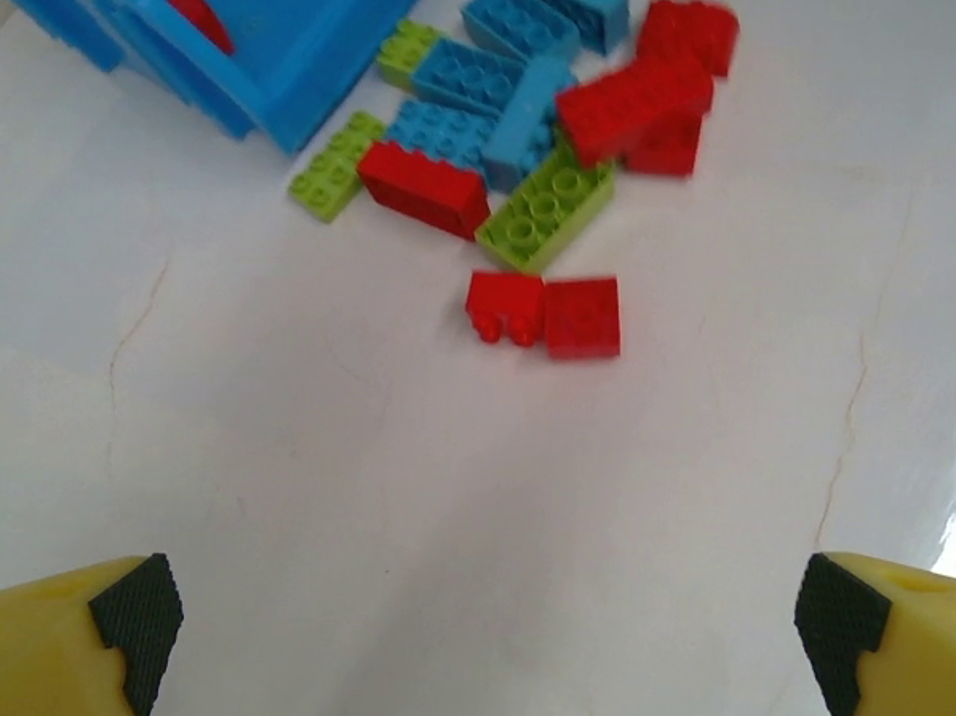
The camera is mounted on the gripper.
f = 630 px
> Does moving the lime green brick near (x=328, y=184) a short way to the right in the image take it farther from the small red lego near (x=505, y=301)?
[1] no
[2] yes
1
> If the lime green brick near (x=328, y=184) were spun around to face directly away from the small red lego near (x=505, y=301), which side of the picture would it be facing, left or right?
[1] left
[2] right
1
